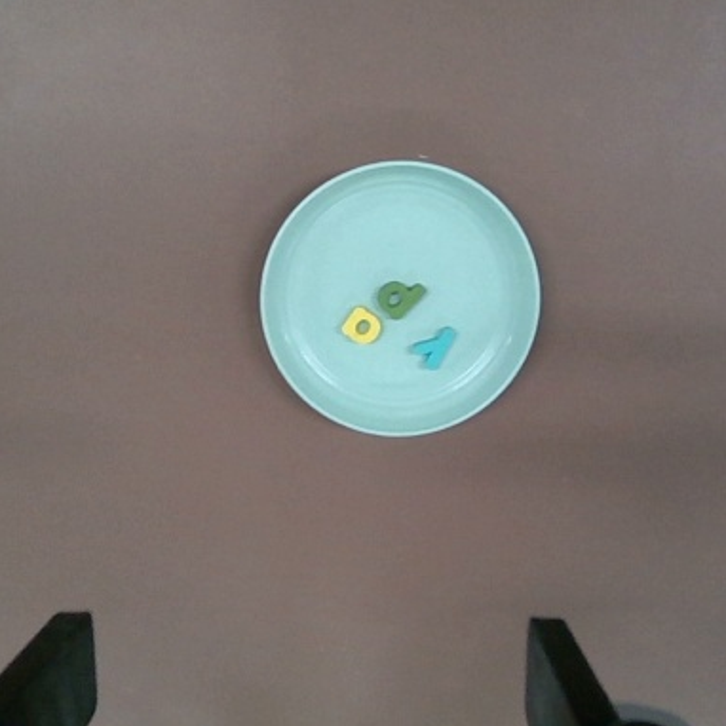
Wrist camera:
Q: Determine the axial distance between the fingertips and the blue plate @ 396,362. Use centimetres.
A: 39.5 centimetres
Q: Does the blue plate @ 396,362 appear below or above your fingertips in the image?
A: above
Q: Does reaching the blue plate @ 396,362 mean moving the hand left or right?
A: right
